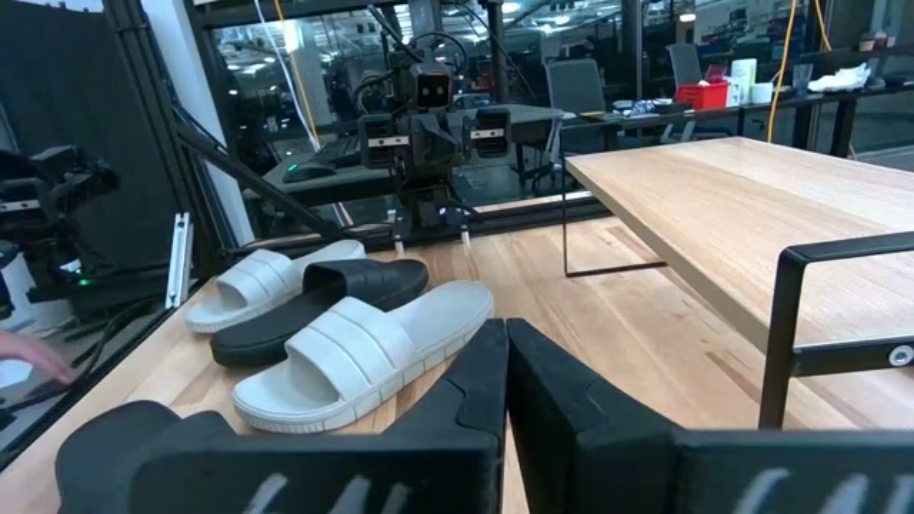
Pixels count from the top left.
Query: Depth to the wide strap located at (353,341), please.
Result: 37.8 cm.
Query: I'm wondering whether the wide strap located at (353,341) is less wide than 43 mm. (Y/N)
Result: N.
